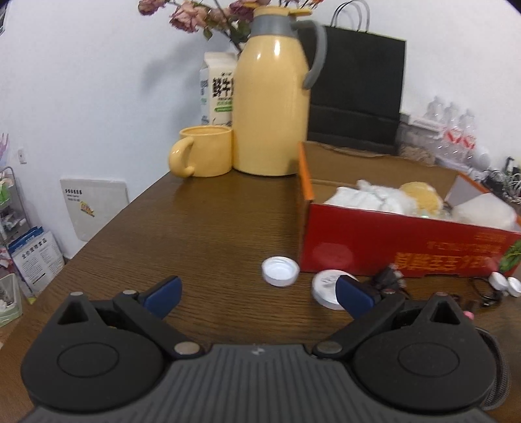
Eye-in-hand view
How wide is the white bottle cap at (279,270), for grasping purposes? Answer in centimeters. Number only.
3.1
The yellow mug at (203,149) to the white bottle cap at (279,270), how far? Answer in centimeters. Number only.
26.3
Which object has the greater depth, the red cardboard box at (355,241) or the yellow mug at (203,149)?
yellow mug
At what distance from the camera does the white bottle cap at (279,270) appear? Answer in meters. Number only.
0.203
